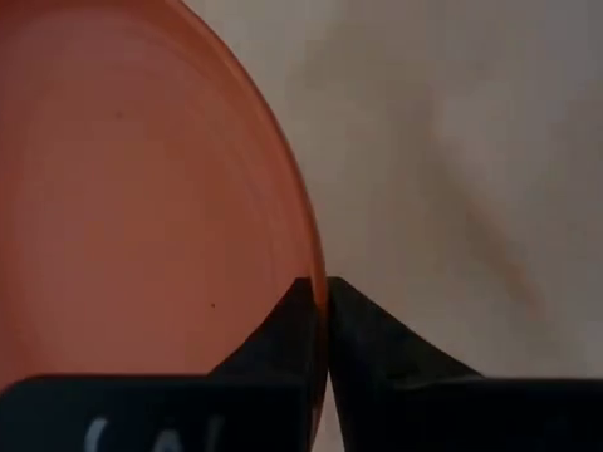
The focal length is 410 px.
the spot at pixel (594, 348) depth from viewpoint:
18 centimeters
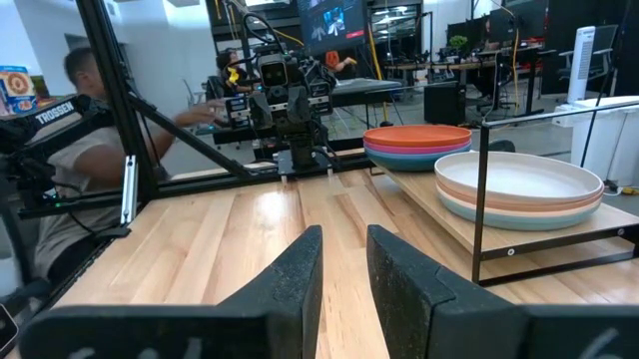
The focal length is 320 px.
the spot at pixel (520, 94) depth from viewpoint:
357 centimeters
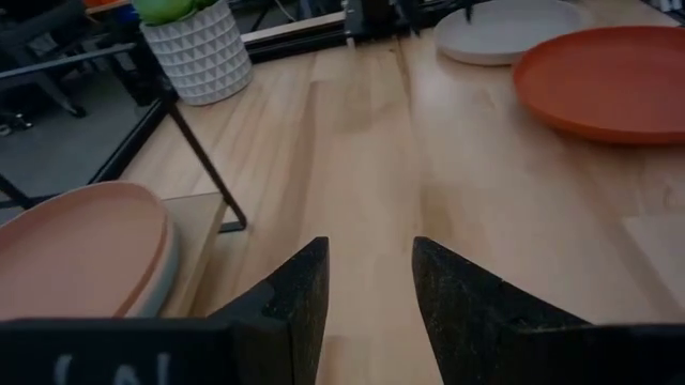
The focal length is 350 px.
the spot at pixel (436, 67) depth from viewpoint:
48 centimeters
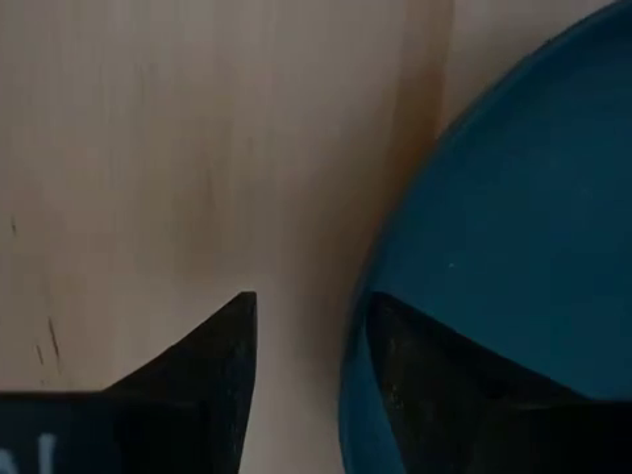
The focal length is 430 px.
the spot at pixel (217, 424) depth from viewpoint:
6 centimeters
